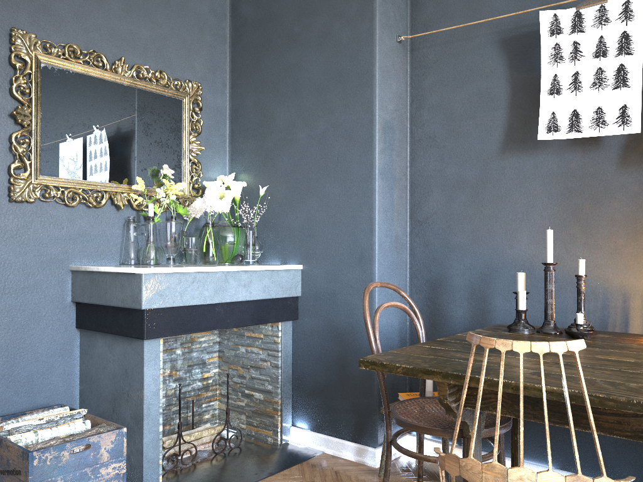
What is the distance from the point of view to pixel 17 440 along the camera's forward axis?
2098mm

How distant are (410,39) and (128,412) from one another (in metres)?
2.32

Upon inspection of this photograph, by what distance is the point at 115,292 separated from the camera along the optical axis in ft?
7.97

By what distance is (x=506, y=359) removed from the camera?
1632 millimetres

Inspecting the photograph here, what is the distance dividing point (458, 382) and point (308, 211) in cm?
173

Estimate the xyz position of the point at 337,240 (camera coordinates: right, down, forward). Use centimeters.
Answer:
(8, -5, 290)

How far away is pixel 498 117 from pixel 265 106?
4.33 feet

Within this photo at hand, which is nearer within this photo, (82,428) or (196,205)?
(82,428)

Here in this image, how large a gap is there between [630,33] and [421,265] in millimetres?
1376

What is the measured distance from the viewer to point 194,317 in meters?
2.52

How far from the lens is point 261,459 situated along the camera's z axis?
2.77m

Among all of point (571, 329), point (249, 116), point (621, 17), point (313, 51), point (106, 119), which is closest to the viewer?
point (571, 329)

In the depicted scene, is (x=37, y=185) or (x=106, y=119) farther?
(x=106, y=119)

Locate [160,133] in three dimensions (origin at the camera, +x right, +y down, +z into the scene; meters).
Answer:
(-0.88, -0.64, 3.04)

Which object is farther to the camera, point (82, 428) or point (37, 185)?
point (37, 185)

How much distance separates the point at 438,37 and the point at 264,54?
1.02m

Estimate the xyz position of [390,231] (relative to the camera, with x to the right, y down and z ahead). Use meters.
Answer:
(0.35, -0.09, 2.84)

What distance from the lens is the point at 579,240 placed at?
7.96 feet

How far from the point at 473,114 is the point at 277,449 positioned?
6.50 feet

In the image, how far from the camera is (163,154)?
120 inches

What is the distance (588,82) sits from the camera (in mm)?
2320

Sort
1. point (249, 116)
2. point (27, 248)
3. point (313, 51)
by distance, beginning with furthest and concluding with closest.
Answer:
point (249, 116), point (313, 51), point (27, 248)

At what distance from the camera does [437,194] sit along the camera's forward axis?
9.39 ft
